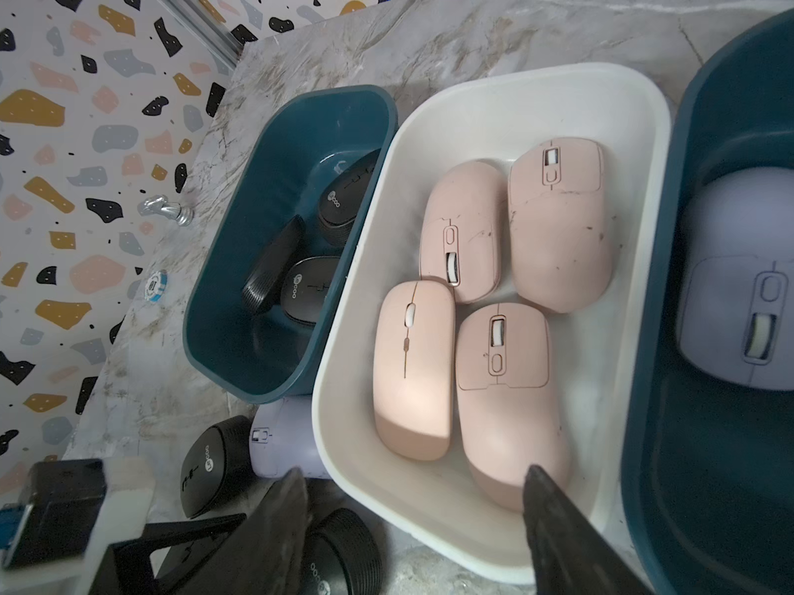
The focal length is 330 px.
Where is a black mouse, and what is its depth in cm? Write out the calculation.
Location: (308, 277)
Endpoints: (294, 319), (316, 256)
Apparent span = √((316 − 294)² + (319 − 256)²) = 67 px
Real span ≈ 5.4 cm
Depth = focal length × real span / apparent span = 330 × 5.4 / 67 = 26.6 cm
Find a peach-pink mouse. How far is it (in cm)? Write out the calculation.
Location: (418, 313)
Endpoints: (373, 368), (452, 371)
Apparent span = √((452 − 373)² + (371 − 368)²) = 79 px
Real span ≈ 5.4 cm
Depth = focal length × real span / apparent span = 330 × 5.4 / 79 = 22.6 cm
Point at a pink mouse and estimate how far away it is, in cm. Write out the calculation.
Location: (507, 395)
Endpoints: (460, 415), (557, 399)
Apparent span = √((557 − 460)² + (415 − 399)²) = 98 px
Real span ≈ 5.4 cm
Depth = focal length × real span / apparent span = 330 × 5.4 / 98 = 18.2 cm
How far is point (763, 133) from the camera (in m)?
0.181
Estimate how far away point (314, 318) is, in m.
0.276
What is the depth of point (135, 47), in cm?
49.9
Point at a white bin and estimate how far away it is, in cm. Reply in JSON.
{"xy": [487, 118], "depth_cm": 23.4}
